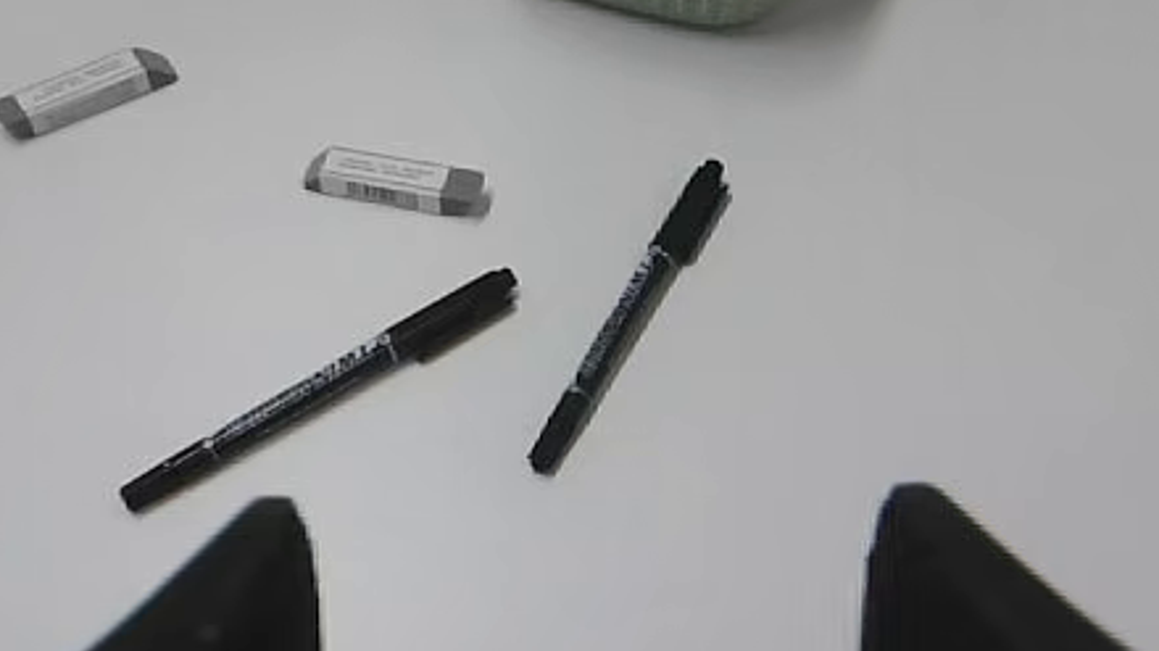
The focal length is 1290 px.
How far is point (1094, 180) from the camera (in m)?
0.469
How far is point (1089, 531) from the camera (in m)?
0.382
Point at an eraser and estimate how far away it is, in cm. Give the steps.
Pixel: (117, 80)
Edges: (3, 124), (165, 61)
Size in pixels = sqrt((165 - 3)^2 + (124 - 61)^2) = 174 px
True size: about 6.1 cm
Distance = focal length * true size / size in pixels = 1290 * 6.1 / 174 = 45.2 cm
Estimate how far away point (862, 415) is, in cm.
40.6
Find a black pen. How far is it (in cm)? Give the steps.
Pixel: (480, 304)
Edges: (127, 503), (517, 283)
Size in pixels = sqrt((517 - 127)^2 + (503 - 283)^2) = 448 px
True size: about 13.6 cm
Distance = focal length * true size / size in pixels = 1290 * 13.6 / 448 = 39.2 cm
